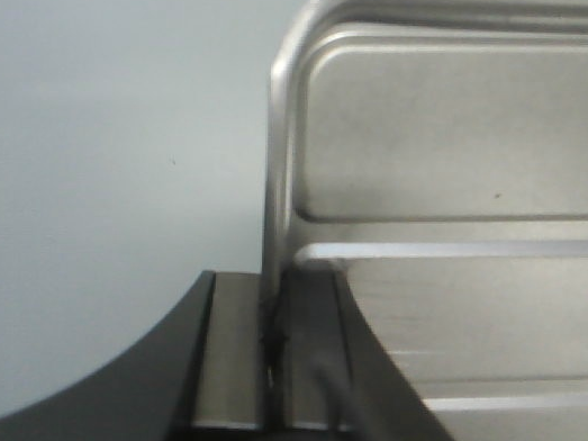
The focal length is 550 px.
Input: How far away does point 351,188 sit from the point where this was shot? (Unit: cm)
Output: Approximately 12.8 centimeters.
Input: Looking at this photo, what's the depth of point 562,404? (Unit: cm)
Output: 15.4 centimeters from the camera.
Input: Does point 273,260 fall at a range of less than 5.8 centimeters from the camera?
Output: No
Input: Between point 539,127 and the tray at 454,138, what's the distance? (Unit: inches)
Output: Close to 0.8 inches.
